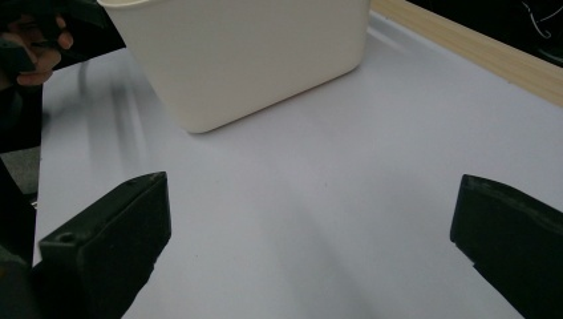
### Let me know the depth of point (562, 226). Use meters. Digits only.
0.06

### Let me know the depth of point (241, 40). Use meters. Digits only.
0.26

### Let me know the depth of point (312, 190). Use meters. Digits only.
0.26

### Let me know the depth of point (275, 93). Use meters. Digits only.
0.32

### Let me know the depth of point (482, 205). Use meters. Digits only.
0.08

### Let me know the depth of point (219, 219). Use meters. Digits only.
0.25

